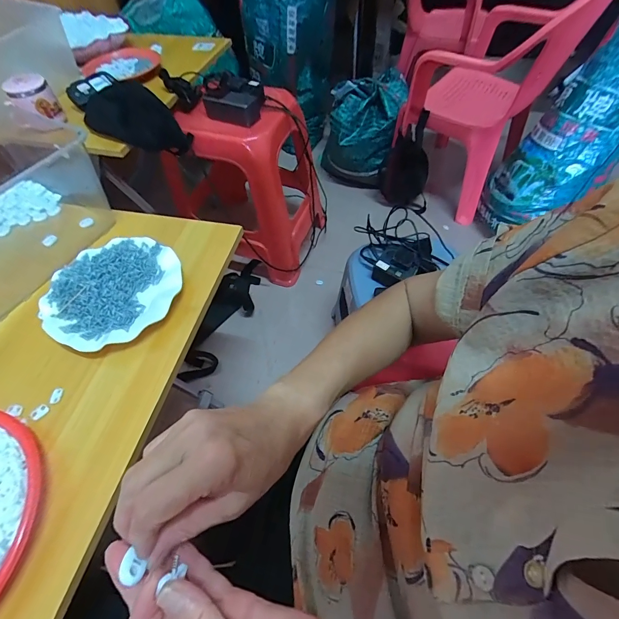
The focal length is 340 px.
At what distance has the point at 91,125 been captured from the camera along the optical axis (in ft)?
2.322

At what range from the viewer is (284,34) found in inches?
40.95

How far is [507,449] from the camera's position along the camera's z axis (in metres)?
0.209

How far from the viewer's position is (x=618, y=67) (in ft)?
2.302

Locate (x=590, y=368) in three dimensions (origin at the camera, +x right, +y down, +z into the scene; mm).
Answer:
(162, 34, 196)

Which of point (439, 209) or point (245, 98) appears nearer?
point (245, 98)

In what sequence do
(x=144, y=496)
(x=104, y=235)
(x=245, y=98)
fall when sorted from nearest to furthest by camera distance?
(x=144, y=496) → (x=104, y=235) → (x=245, y=98)

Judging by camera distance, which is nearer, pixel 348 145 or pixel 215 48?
pixel 215 48

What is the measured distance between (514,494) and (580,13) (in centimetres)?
94.0

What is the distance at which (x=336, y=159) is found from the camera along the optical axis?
118.2cm

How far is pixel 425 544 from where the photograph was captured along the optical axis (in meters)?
0.227

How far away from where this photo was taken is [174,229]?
0.545 m

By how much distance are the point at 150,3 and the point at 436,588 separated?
5.124 ft

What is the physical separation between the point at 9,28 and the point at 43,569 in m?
1.067

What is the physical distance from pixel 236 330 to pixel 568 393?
0.885m

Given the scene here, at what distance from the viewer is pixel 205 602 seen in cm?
19.1

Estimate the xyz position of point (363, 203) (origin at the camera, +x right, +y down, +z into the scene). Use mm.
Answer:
(202, -398, 1276)

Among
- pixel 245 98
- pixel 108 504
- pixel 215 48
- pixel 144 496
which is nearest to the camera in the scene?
pixel 144 496

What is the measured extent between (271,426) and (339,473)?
14.3 cm

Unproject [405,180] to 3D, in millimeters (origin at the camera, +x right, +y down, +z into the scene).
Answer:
(360, -484, 1283)

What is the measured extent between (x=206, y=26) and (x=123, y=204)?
2.145 feet

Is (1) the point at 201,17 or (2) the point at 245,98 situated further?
(1) the point at 201,17

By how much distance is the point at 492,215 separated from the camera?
103.2cm
